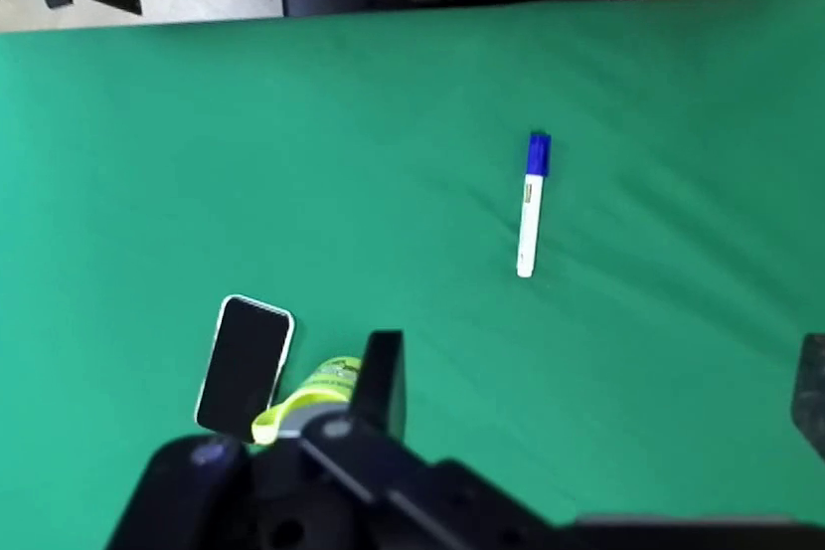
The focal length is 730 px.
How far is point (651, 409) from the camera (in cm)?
71.5
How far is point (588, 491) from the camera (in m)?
0.740
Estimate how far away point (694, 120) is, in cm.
65.6
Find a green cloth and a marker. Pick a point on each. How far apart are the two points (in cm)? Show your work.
Green cloth: at (824, 176), depth ≈ 65.5 cm
Marker: at (541, 143), depth ≈ 66.4 cm
Gap in the image plane ≈ 25.5 cm
Depth gap = 66.4 − 65.5 = 0.9 cm
Distance = √(gap in the image plane² + depth gap²) = √(25.5² + 0.9²) = 25.5 cm
